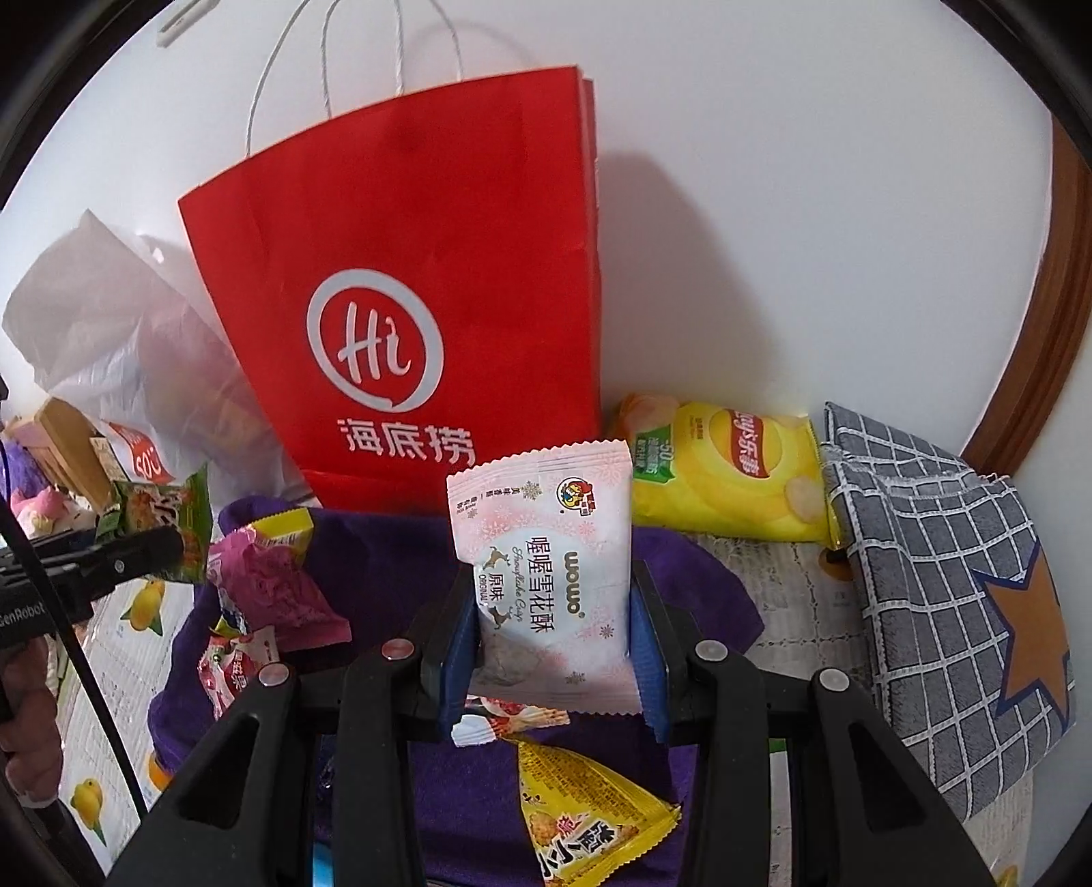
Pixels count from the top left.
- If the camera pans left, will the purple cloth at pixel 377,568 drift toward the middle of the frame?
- yes
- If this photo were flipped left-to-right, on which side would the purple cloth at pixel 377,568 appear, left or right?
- right
